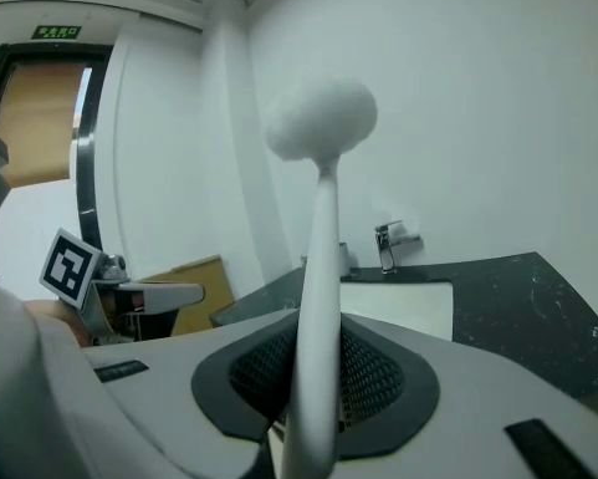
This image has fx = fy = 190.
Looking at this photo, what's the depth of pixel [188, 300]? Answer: 23.1cm
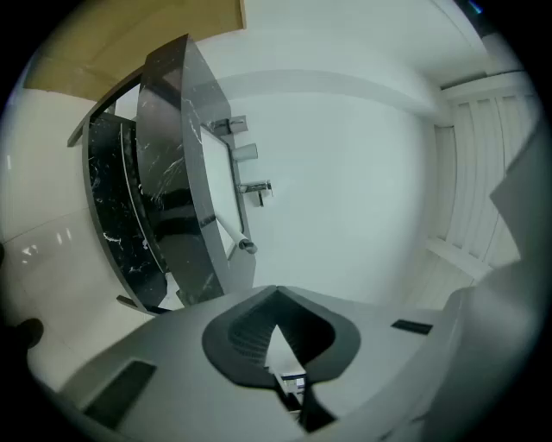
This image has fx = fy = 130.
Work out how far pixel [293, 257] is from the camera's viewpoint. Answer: 95.5cm
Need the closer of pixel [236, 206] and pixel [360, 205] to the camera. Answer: pixel [236, 206]
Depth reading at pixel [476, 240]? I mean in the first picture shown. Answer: 48.6cm
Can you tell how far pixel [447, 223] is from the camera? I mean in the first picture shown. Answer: 54.3cm
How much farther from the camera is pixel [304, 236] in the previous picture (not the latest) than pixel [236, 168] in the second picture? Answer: 25.8cm
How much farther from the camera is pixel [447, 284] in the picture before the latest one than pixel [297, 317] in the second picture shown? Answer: 41.2cm
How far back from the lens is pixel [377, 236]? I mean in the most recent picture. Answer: 91.9cm
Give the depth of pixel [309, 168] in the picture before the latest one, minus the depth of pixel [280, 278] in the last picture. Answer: -15.6cm
